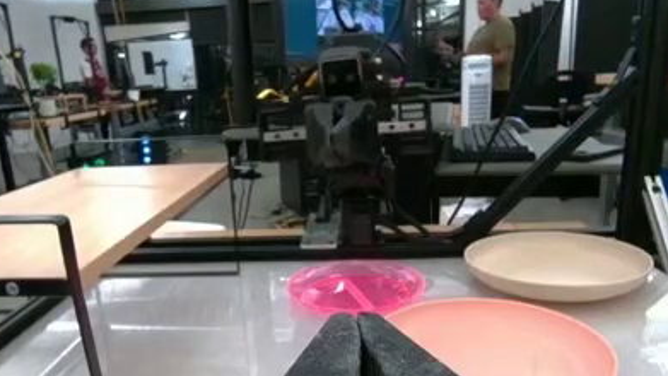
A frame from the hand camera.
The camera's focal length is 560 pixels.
**Tell me how far the end effector's fingertips are from the plate located at (520, 349).**
42.8 centimeters

